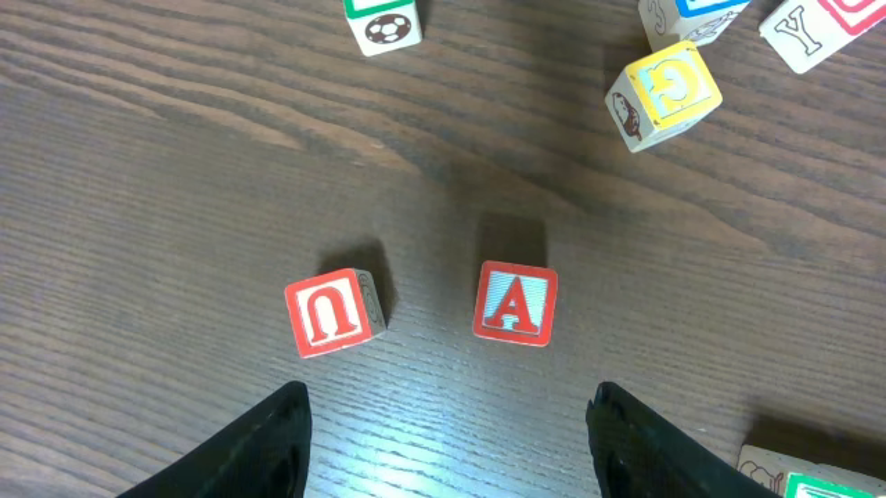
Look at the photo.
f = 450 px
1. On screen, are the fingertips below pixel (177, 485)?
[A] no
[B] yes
A
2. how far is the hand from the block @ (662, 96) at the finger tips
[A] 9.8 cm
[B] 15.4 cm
B
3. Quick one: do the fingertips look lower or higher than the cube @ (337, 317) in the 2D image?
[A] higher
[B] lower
B
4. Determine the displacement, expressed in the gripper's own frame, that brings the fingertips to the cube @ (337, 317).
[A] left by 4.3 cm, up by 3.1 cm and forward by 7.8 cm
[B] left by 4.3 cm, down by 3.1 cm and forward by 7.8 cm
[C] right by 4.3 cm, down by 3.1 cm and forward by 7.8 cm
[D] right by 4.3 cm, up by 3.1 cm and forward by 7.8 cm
B
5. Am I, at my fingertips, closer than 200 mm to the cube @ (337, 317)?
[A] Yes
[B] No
A
